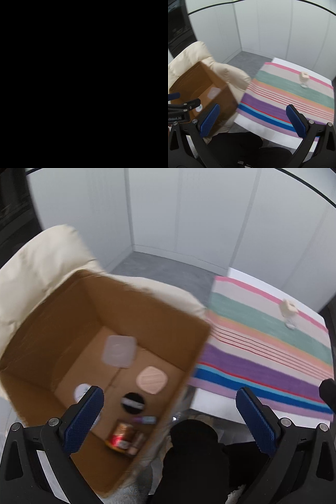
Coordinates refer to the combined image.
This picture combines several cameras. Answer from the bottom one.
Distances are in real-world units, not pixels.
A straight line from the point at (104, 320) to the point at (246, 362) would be 15.7 in long.
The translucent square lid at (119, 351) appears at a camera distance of 15.1 in.
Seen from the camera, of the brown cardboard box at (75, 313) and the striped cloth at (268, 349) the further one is the striped cloth.
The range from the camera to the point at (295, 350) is 15.7 in.
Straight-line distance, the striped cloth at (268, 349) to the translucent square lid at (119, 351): 16.4 in.
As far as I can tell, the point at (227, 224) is 32.6 in from the camera.
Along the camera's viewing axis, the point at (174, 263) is 49.7 in out.
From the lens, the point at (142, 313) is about 11.4 in away.
